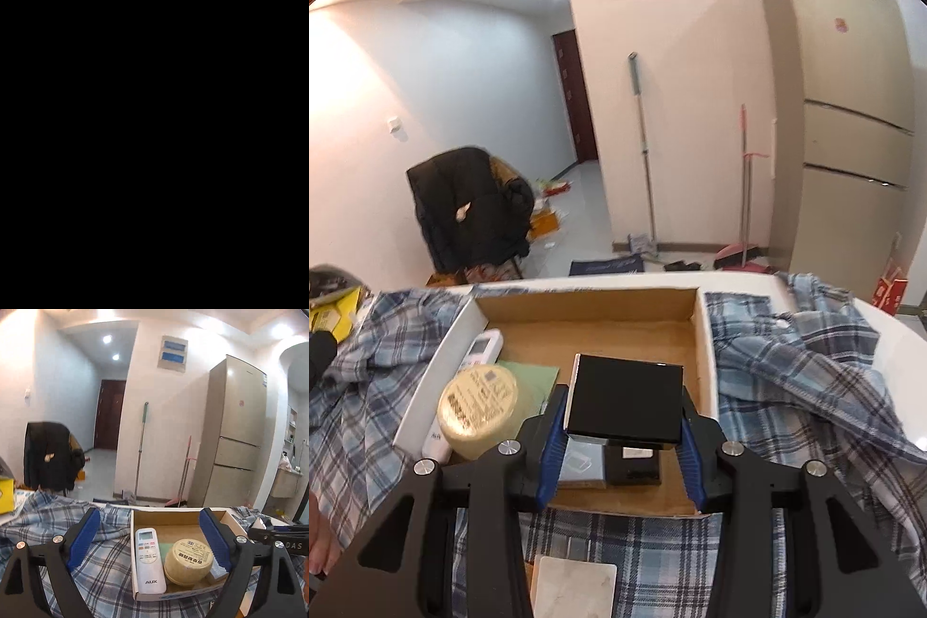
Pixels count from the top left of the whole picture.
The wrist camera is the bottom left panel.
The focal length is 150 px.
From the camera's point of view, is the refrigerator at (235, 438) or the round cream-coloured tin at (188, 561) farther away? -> refrigerator
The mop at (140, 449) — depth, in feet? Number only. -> 5.3
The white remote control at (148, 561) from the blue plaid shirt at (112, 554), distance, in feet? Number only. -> 0.2
